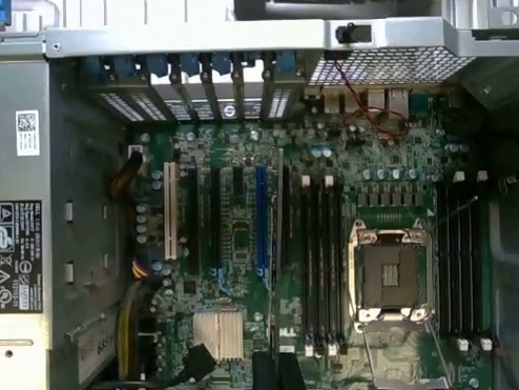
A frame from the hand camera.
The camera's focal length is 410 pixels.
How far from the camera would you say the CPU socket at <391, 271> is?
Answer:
14.8 in
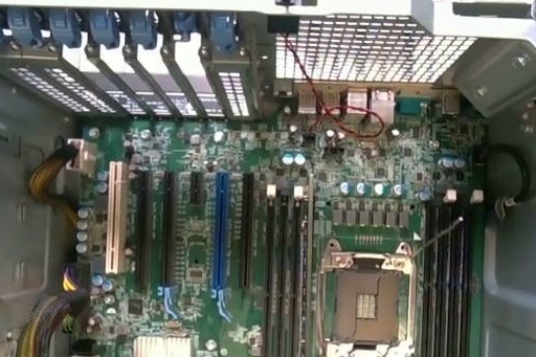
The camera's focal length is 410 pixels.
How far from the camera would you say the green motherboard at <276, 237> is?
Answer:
12.8 in
